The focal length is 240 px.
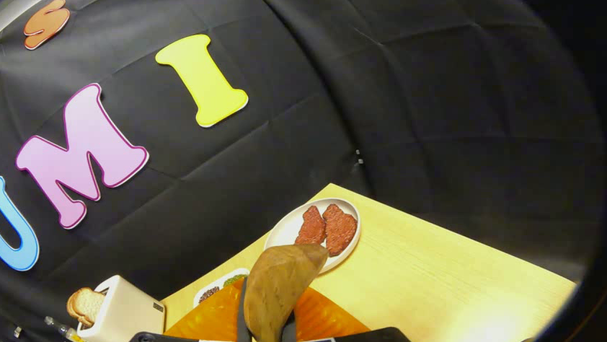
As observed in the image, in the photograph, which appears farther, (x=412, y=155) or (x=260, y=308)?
(x=412, y=155)

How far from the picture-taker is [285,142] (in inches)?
27.43

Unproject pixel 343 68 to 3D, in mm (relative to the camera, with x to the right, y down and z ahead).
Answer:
(139, -366, 663)

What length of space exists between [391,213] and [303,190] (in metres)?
0.38

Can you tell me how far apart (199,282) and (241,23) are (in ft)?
2.87

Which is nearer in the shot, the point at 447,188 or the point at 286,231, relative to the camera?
the point at 286,231

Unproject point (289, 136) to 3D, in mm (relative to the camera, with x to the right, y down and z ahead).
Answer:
(-41, -119, 704)

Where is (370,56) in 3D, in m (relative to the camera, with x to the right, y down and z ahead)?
(0.210, -0.375, 0.583)

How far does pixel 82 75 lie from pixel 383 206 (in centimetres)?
83.8

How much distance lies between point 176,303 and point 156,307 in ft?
0.18

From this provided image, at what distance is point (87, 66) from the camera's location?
358 millimetres

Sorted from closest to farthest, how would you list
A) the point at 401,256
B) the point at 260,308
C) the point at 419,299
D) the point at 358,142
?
the point at 260,308, the point at 419,299, the point at 401,256, the point at 358,142

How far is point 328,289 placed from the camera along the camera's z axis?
1.039 ft

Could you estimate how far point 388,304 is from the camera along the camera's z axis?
0.804ft

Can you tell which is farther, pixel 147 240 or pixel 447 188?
pixel 447 188

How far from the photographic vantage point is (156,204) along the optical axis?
507 millimetres

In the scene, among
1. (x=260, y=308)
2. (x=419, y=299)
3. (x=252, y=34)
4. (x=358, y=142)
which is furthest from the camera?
(x=358, y=142)

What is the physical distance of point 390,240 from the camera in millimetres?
345

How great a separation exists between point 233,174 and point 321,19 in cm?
61.7

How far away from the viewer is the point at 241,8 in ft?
1.94

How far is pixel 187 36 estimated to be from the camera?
0.51 metres

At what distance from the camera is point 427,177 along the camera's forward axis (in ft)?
2.27

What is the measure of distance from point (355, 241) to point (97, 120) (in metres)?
0.67
